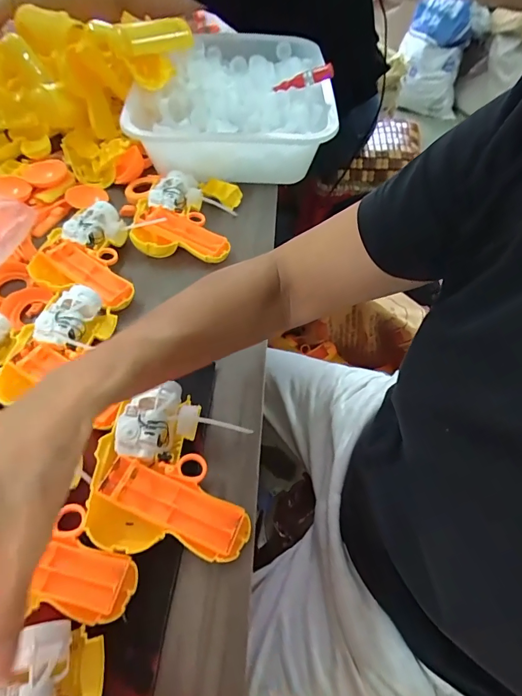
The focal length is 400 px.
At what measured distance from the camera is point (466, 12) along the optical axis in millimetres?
1876

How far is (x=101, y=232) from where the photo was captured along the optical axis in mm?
493

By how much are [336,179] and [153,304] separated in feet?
2.696

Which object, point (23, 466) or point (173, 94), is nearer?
point (23, 466)

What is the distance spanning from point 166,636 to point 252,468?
135 mm

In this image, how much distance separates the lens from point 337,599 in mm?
396

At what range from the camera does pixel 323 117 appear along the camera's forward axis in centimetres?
58.8

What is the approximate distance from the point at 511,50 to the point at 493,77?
0.117 metres

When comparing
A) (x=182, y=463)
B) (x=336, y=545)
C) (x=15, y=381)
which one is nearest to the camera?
(x=182, y=463)

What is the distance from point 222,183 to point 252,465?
0.408 m

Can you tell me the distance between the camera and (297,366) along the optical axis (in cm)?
59.6

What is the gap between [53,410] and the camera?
0.694 feet

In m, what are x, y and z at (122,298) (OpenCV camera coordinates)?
(-0.154, -0.055, 0.450)

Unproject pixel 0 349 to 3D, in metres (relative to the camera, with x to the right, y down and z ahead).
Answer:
(-0.264, 0.001, 0.410)

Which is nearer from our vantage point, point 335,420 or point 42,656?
point 42,656

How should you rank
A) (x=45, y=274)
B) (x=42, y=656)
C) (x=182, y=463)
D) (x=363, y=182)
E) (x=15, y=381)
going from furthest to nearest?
(x=363, y=182) > (x=45, y=274) > (x=15, y=381) > (x=182, y=463) > (x=42, y=656)

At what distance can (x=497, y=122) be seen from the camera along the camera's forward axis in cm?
21.9

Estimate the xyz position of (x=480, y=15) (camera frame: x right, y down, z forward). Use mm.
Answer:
(1035, -1566, 1906)

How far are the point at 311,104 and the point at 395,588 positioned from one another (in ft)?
2.006

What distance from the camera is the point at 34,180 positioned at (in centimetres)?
56.4

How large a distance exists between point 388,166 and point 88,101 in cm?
78.1

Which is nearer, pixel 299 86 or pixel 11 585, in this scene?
pixel 11 585

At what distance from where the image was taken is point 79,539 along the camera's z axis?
299 millimetres
